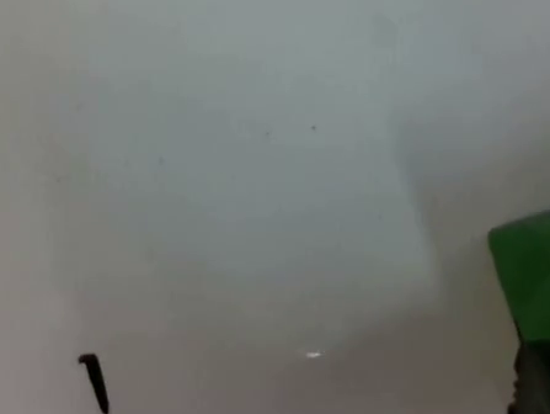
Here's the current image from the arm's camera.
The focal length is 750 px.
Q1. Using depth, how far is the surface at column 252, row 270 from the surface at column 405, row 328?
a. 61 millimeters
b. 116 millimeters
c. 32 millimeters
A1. c

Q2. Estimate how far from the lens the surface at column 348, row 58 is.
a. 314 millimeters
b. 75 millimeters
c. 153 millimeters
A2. c

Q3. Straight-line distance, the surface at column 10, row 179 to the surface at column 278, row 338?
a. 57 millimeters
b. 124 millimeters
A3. a

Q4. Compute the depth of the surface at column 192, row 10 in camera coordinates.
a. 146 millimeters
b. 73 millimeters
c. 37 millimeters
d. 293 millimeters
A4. a

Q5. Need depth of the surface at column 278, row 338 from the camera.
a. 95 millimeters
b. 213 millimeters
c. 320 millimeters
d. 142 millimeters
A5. d

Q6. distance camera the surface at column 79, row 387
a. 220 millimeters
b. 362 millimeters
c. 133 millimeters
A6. c

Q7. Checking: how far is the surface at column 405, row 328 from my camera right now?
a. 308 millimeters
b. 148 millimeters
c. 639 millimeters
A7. b

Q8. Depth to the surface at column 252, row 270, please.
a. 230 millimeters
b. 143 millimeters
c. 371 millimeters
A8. b

